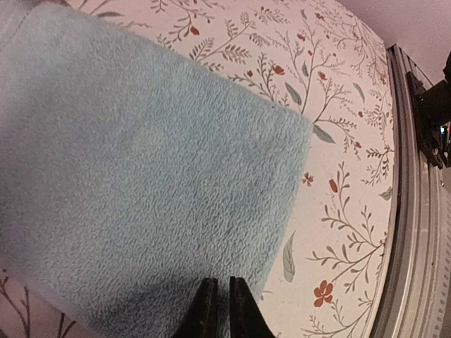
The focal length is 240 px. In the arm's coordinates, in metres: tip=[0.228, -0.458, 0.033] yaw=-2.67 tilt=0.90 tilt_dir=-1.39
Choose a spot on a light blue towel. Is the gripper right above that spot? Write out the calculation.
Light blue towel: pixel (151, 174)
Going straight down, the gripper lands at: (212, 283)
Offset right in the picture ≈ -0.033 m
Offset up in the picture ≈ 0.054 m
Picture right, in the arm's axes = (cos(yaw), sin(yaw)) = (cos(-2.67), sin(-2.67)) = (-0.891, -0.454)
Picture up, in the arm's axes = (-sin(yaw), cos(yaw)) = (0.454, -0.891)
Move = offset right × picture right + offset up × picture up = -0.033 × (-0.891, -0.454) + 0.054 × (0.454, -0.891) = (0.054, -0.033) m
New position = tip + move = (0.228, -0.458) + (0.054, -0.033) = (0.282, -0.491) m
Length of the move = √(0.054² + (-0.033)²) = 0.063 m
Lined up (within 0.02 m)? 0.063 ≥ 0.02, so no
